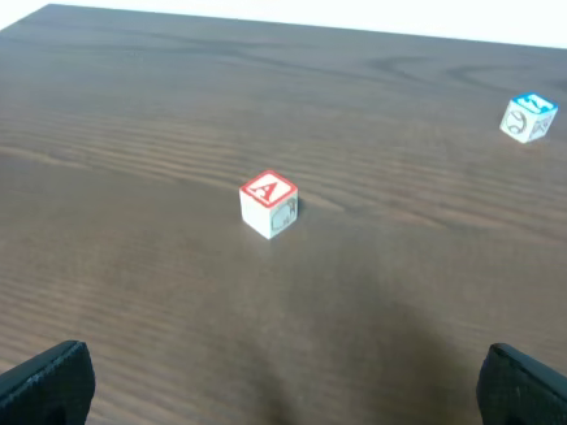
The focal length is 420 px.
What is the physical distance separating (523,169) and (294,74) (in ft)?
0.829

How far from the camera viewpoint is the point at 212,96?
0.439 metres

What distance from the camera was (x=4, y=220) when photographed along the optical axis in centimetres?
31.5

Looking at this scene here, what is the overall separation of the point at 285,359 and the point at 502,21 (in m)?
0.516

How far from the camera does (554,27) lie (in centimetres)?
52.1

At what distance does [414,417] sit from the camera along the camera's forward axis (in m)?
0.212

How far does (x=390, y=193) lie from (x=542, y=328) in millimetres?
137

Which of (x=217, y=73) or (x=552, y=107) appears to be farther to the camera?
(x=217, y=73)

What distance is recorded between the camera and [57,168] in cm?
35.9

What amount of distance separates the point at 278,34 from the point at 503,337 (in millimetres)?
454

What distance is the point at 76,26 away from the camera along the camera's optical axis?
1.903 feet

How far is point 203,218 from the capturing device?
313 millimetres

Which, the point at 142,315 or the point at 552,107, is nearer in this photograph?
the point at 142,315

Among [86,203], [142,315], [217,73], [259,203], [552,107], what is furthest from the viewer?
[217,73]

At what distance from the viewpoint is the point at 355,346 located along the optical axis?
0.240 m

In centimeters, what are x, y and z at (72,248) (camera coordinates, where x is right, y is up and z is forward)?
(-14.8, -2.6, 29.4)

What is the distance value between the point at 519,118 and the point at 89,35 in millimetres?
525

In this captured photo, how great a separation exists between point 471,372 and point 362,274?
84 mm

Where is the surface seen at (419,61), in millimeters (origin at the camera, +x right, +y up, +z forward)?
(158, 176, 493)

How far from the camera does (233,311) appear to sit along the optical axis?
257mm

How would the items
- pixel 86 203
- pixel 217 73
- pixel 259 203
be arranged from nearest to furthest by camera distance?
pixel 259 203 < pixel 86 203 < pixel 217 73

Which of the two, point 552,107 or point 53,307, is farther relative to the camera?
point 552,107

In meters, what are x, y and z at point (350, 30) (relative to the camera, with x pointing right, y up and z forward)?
(0.089, 0.241, 0.560)
